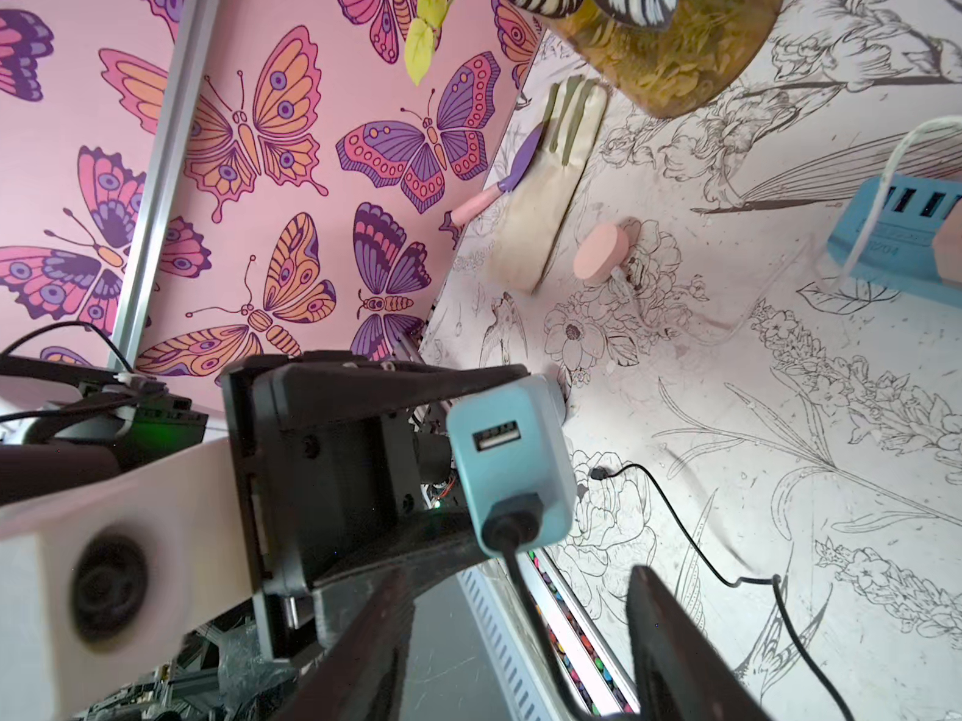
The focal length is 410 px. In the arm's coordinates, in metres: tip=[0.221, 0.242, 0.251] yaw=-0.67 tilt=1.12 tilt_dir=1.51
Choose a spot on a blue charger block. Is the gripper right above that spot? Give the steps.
Blue charger block: pixel (505, 435)
Where the gripper would land: (835, 557)
Offset right in the picture ≈ -0.001 m
Offset up in the picture ≈ 0.034 m
Picture right, in the arm's axes = (cos(yaw), sin(yaw)) = (cos(-0.67), sin(-0.67)) = (0.784, -0.621)
Picture up, in the arm's axes = (-sin(yaw), cos(yaw)) = (0.621, 0.784)
Move = offset right · picture right + offset up · picture up = -0.001 · (0.784, -0.621) + 0.034 · (0.621, 0.784) = (0.020, 0.027) m
Target = tip + move = (0.221, 0.242) + (0.020, 0.027) = (0.241, 0.269) m
Distance to move = √(0.020² + 0.027²) = 0.034 m
Lined up (within 0.02 m)? 0.034 ≥ 0.02, so no
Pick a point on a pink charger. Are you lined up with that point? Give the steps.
Pink charger: pixel (603, 250)
Where the gripper would land: (835, 557)
Offset right in the picture ≈ -0.125 m
Offset up in the picture ≈ 0.249 m
Picture right, in the arm's axes = (cos(yaw), sin(yaw)) = (cos(-0.67), sin(-0.67)) = (0.784, -0.621)
Picture up, in the arm's axes = (-sin(yaw), cos(yaw)) = (0.621, 0.784)
Move = offset right · picture right + offset up · picture up = -0.125 · (0.784, -0.621) + 0.249 · (0.621, 0.784) = (0.057, 0.273) m
Target = tip + move = (0.221, 0.242) + (0.057, 0.273) = (0.278, 0.515) m
Distance to move = √(0.057² + 0.273²) = 0.279 m
Lined up (within 0.02 m)? 0.279 ≥ 0.02, so no
